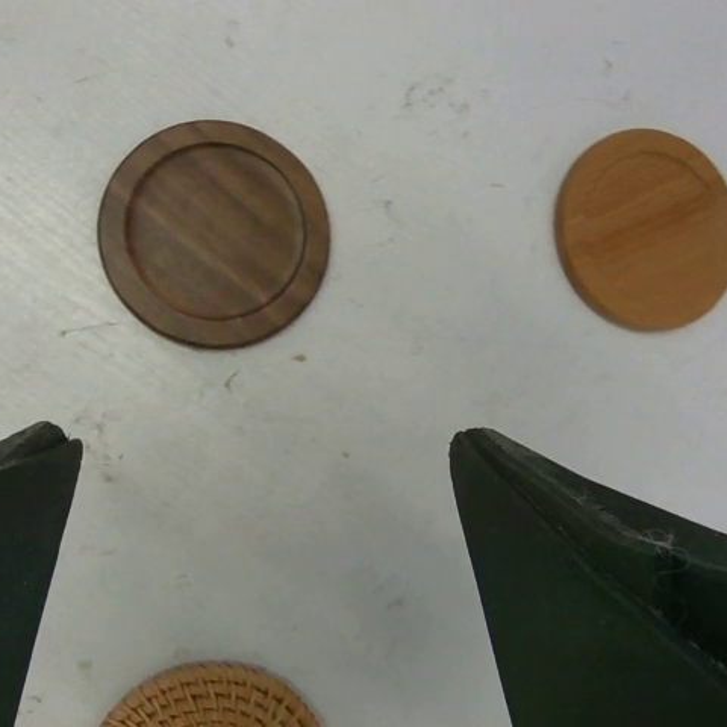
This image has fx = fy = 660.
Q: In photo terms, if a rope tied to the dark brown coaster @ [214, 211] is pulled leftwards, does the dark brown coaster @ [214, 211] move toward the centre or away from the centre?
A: away from the centre
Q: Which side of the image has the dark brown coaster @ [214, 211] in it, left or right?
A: left
